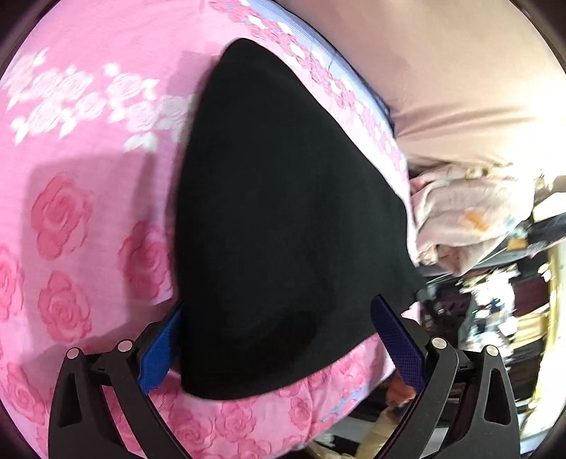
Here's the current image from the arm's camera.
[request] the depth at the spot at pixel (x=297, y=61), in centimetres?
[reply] I'd say 25.2 centimetres.
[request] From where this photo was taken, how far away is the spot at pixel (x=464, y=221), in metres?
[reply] The camera is 0.535 metres from the spot at pixel (x=464, y=221).
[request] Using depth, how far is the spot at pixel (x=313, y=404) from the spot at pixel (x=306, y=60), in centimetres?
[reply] ~46.1 centimetres
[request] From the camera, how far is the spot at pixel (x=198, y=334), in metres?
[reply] I'd say 0.095 metres.
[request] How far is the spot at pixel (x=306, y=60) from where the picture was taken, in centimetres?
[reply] About 27.4 centimetres from the camera.
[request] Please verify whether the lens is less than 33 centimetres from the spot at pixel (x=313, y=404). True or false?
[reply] True
